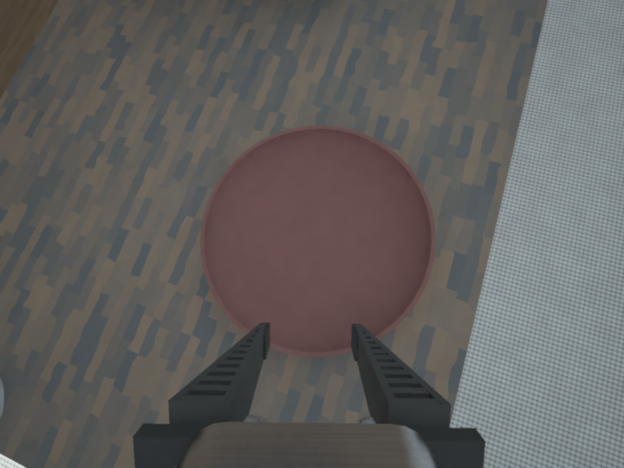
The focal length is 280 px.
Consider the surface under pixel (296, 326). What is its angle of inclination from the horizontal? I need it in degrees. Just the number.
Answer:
25
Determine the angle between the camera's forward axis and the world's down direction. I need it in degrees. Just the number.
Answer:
13
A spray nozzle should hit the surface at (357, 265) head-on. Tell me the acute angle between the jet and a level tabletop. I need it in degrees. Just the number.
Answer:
90
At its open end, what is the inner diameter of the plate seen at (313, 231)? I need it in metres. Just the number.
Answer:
0.187
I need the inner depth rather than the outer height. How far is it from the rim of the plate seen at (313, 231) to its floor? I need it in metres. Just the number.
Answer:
0.018
